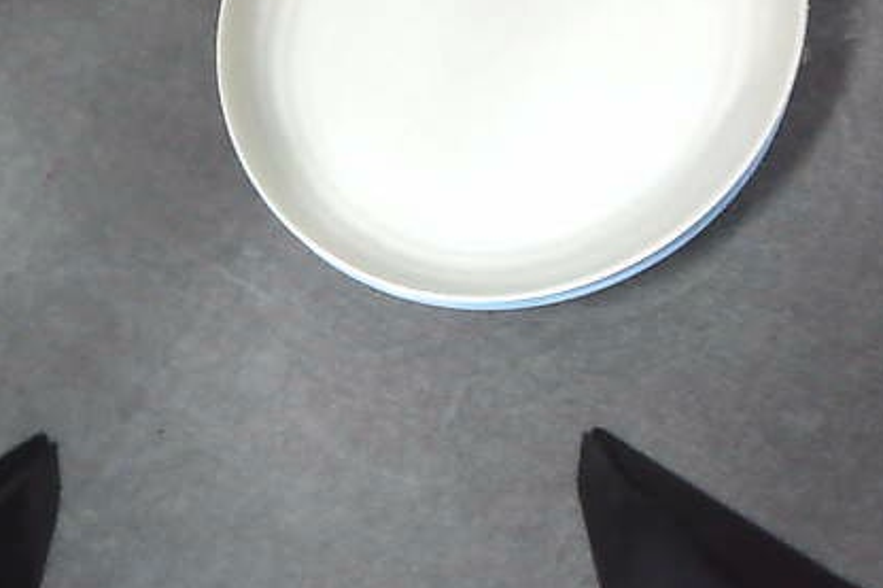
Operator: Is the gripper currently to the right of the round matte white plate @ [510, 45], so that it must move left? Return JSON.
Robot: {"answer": false}
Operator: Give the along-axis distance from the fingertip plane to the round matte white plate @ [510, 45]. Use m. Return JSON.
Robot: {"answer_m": 0.260}
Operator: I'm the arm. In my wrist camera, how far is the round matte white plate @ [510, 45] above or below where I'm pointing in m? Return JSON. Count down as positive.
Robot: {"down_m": -0.008}
